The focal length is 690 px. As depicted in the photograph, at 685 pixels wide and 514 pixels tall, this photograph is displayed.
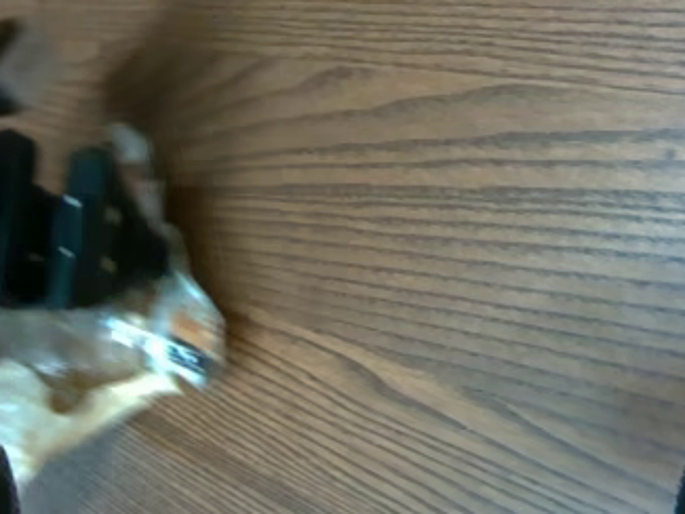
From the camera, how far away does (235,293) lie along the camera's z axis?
338mm

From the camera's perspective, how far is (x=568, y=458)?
0.811ft

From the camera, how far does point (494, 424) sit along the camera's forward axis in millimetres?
263

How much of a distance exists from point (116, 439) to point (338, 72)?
234 millimetres

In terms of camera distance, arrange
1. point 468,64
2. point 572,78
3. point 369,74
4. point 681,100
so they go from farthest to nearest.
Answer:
point 369,74 > point 468,64 > point 572,78 > point 681,100

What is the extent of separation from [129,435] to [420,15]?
10.42 inches

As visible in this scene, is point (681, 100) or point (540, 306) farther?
point (540, 306)

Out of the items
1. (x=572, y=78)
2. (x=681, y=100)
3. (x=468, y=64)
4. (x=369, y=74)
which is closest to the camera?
(x=681, y=100)

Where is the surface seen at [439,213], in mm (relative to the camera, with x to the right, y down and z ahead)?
(40, -18, 279)

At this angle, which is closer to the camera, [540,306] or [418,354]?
[540,306]

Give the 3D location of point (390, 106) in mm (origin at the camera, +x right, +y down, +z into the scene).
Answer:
(21, -65, 292)

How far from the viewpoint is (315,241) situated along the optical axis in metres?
0.312

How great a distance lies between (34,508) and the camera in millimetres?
422

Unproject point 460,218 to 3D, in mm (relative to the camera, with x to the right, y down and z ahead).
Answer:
(47, -16, 273)

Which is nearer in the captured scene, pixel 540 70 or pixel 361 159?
pixel 540 70

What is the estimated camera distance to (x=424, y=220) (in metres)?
0.282

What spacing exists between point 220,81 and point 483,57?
0.471ft

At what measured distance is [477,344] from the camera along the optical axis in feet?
0.878

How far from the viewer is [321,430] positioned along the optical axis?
307 mm

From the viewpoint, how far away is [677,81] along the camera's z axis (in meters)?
0.231

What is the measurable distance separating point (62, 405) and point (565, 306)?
27.2cm

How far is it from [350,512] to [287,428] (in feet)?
0.154

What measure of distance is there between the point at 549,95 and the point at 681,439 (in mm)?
129
